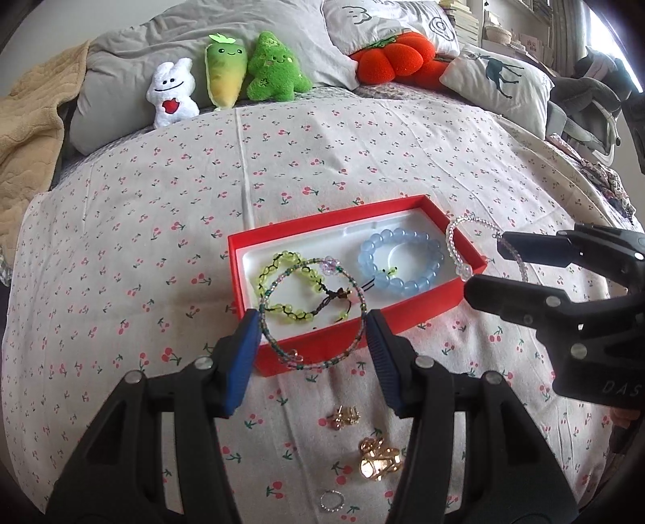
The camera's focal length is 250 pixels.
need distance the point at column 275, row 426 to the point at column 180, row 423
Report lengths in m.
Roughly 0.11 meters.
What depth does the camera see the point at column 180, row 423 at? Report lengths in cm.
Roughly 5 centimeters.
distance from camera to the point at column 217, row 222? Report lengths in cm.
Roughly 25 centimeters.
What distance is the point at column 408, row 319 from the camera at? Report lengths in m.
Roughly 0.16 meters.
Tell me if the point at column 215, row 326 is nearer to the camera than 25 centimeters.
Yes.
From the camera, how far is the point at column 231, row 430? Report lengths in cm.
Roughly 13 centimeters.
